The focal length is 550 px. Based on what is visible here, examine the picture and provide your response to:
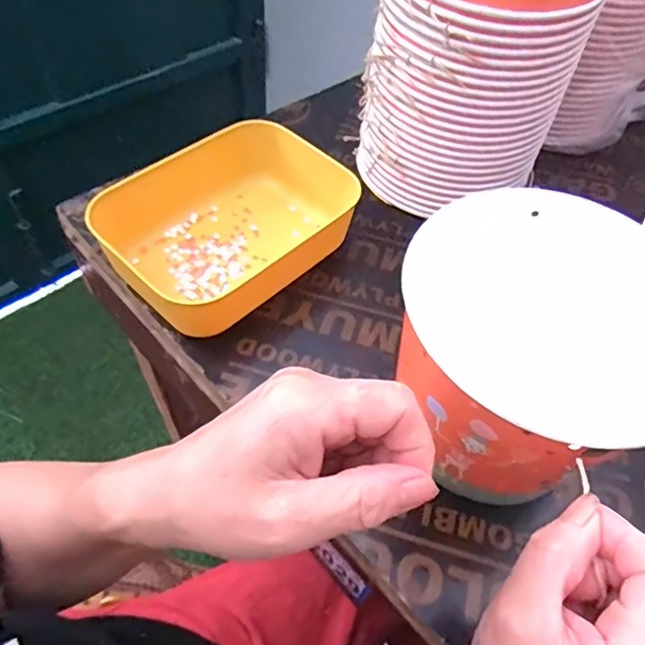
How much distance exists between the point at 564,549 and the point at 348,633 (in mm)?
384

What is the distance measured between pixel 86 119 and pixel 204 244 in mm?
973

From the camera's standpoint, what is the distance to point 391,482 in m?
0.206

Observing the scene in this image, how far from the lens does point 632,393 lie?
10.36 inches

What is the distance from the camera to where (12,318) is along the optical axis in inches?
56.88

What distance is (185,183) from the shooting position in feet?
1.514

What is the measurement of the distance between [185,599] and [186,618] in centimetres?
2.4

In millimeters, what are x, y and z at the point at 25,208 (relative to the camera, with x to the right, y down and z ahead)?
(-696, -267, 1289)

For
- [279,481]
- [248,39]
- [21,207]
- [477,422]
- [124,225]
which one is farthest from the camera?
[248,39]

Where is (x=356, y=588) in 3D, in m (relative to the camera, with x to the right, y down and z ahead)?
(0.024, 0.185, 0.384)

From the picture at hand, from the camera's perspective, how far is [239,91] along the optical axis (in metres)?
1.549

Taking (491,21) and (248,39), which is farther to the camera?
(248,39)

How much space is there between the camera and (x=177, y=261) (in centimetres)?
45.8

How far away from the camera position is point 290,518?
0.197m

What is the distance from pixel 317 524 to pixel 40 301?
1.473 metres

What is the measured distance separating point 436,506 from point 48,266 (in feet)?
4.469

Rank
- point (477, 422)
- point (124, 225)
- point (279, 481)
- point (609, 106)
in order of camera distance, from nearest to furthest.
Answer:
point (279, 481) < point (477, 422) < point (124, 225) < point (609, 106)

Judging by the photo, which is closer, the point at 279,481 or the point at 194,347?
the point at 279,481

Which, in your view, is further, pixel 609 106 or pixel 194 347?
pixel 609 106

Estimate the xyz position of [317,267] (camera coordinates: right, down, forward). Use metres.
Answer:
(-0.005, -0.046, 0.466)

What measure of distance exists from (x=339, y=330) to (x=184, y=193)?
178mm

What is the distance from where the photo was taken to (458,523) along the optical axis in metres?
0.349

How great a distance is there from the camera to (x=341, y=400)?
0.672 ft
